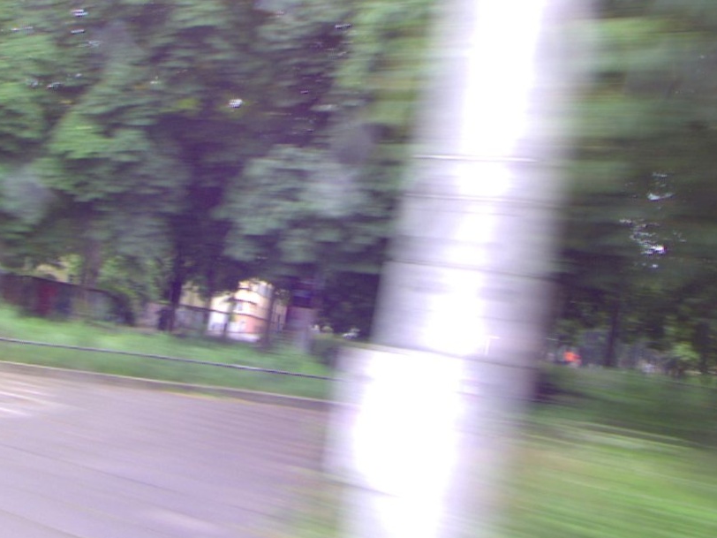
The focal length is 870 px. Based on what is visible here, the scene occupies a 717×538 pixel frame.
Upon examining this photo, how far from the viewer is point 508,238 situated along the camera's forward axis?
401 cm

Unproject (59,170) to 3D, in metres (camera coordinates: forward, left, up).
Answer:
(21.80, 7.68, 2.43)

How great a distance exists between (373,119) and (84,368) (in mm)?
7484

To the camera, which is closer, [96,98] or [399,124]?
[399,124]

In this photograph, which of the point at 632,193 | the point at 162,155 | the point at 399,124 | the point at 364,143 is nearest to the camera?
the point at 399,124

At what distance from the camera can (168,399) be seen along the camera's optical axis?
11847 millimetres

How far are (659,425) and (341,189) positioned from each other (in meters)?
10.7

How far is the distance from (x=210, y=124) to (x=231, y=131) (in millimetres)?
3533

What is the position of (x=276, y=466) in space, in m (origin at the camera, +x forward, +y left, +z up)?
(7.99, 0.77, -1.77)

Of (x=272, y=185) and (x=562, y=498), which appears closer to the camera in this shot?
(x=562, y=498)

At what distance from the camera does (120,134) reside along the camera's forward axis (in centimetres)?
2166

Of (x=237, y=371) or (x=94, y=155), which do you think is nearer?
(x=237, y=371)

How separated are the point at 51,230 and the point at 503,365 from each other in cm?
2048

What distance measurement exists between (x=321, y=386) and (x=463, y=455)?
10230 mm

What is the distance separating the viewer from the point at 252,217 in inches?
773

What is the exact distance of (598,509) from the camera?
201 inches

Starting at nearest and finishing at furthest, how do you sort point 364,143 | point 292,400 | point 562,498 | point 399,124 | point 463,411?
point 463,411 → point 562,498 → point 399,124 → point 292,400 → point 364,143

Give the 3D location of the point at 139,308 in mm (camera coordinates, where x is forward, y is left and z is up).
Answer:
(52432, 13510, -2339)

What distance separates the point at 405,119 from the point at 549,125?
1825 mm

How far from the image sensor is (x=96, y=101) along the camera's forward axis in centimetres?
2172

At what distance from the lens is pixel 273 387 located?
13.8 meters

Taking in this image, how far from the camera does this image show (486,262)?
398 centimetres

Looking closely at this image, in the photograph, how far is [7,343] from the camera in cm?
1332
